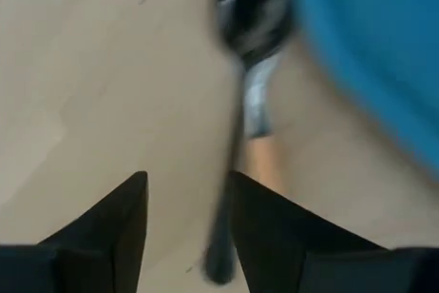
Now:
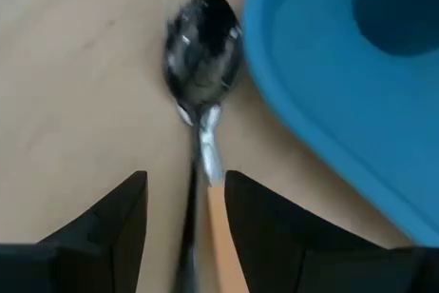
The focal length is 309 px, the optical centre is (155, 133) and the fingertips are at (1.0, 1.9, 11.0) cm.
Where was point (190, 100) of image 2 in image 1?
[239, 52]
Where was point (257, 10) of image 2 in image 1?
out of view
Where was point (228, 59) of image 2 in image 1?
[277, 11]
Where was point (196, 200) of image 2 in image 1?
[239, 154]
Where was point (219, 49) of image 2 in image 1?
[266, 2]
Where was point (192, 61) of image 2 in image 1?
[242, 10]
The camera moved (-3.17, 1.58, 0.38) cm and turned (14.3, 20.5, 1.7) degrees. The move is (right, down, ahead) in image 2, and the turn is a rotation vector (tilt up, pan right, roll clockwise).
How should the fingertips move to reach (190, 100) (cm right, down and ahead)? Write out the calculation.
Same point in image 1: (239, 52)
Lens distortion: small
Without the rotation = (239, 52) rotated by (-14.3, -20.5, -1.7) degrees = (124, 132)
Disparity in x = 124 − 190 = -66 px
Pixels from centre = 124 − 155 = -31 px
Depth = (focal length × move right − pixels from centre × move ahead) / disparity = (309 × (-3.17) − (-31) × 0.38) / (-66) = (-979.53 − (-11.78)) / (-66) = -967.75 / (-66) = 14.7 cm
Right of the camera = (x − centre x) × depth / focal length = (190 − 155) × 14.7 / 309 = 1.7 cm
Down from the camera = (y − centre y) × depth / focal length = (100 − 133) × 14.7 / 309 = -1.6 cm
From the fingertips = (right, down, depth) − fingertips = (1.7, -1.6, 14.7) − (1.0, 1.9, 11.0) = (0.7, -3.5, 3.7) cm
Between the fingers? no
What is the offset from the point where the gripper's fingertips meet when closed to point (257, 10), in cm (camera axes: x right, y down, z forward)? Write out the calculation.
Same point in image 1: out of view, so can't triangulate
Depth ≈ 14.8 cm
Right of the camera = (x − centre x) × depth / focal length = (257 − 155) × 14.8 / 309 = 4.9 cm
Down from the camera = (y − centre y) × depth / focal length = (10 − 133) × 14.8 / 309 = -5.9 cm
From the fingertips = (right, down, depth) − fingertips = (4.9, -5.9, 14.8) − (1.0, 1.9, 11.0) = (3.9, -7.8, 3.8) cm
Between the fingers? no
